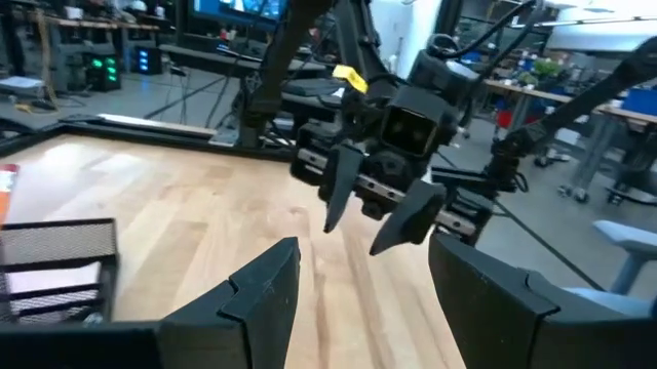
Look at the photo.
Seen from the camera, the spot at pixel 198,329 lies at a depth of four centimetres.
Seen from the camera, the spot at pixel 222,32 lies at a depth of one hundred twenty-eight centimetres.
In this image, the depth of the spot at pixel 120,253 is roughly thirty-seven centimetres.
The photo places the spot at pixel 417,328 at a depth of thirty-four centimetres.
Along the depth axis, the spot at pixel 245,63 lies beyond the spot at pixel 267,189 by fifty-nine centimetres.
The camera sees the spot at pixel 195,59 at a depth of one hundred twenty-three centimetres.
